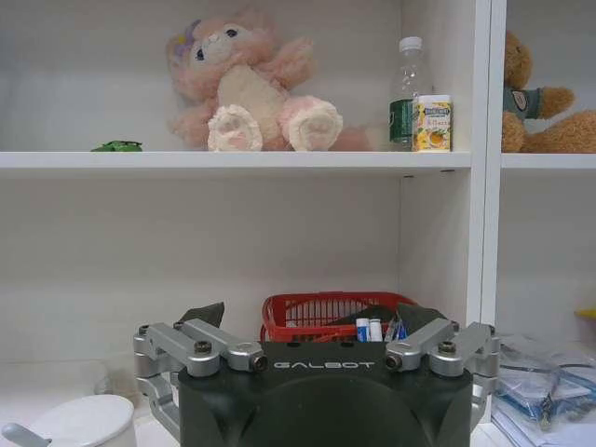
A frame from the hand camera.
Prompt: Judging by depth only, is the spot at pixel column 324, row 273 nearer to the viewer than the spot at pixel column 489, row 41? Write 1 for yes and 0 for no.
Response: 0

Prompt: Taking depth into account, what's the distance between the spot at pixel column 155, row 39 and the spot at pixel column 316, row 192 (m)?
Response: About 0.385 m apart.

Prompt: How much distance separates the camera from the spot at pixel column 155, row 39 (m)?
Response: It's roughly 0.625 m from the lens.

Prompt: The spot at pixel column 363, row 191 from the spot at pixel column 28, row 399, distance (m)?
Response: My estimate is 0.627 m.

